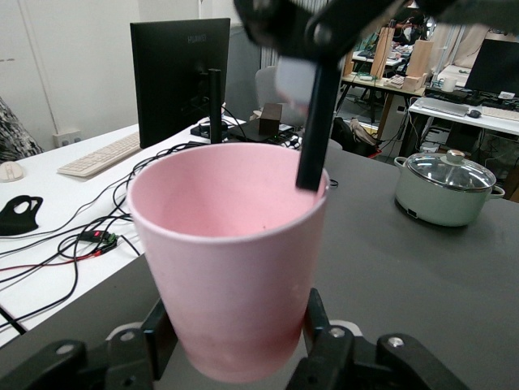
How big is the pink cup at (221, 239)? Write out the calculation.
Real size ≈ 9.9 cm
Opposite edges: (205, 374), (233, 143)
Size in the image = √((233 - 205)² + (374 - 143)²) = 233 px
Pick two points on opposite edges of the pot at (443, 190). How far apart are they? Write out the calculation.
Real size ≈ 21.7 cm
Opposite edges: (448, 151), (451, 226)
Size in the image = √((451 - 448)² + (226 - 151)²) = 75 px
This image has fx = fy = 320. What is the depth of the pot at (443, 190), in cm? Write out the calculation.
Distance = focal length × real size / size in the image = 320 × 21.7 / 75 = 92.6 cm
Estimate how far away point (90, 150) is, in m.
1.17
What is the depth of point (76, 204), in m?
0.88
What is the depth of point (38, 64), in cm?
189.7
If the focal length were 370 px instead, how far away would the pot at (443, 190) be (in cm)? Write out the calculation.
Distance = focal length × real size / size in the image = 370 × 21.7 / 75 = 107.1 cm
